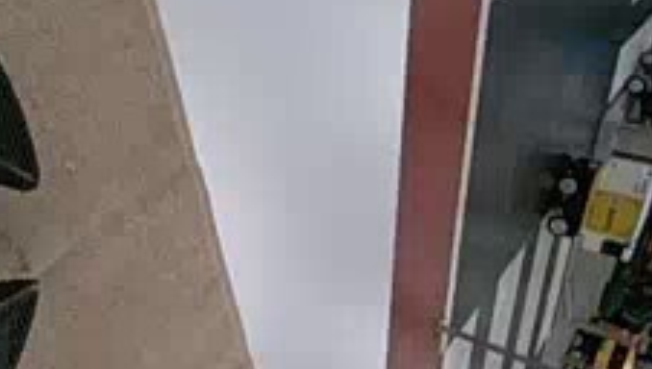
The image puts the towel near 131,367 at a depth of 36 cm.
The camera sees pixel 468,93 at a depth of 318 cm.
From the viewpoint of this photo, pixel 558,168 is 539 cm away.
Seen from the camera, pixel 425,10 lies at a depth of 251 cm.
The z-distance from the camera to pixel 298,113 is 45 cm.
